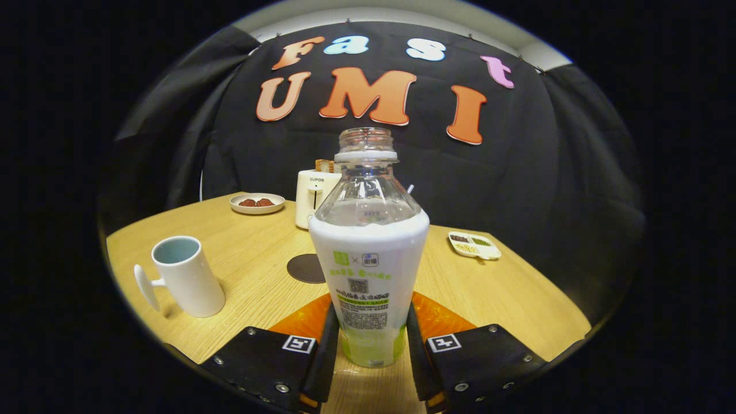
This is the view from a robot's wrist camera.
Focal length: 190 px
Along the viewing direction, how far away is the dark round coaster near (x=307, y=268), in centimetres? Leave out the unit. 28.4
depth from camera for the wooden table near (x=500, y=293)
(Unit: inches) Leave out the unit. 10.7
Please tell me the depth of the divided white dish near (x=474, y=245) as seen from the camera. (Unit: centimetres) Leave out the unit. 46.1
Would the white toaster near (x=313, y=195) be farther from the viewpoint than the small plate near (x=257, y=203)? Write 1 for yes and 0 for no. 0
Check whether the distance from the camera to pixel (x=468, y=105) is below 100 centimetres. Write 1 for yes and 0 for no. 1
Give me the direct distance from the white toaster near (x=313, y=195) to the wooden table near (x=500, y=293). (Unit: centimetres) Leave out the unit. 47.2
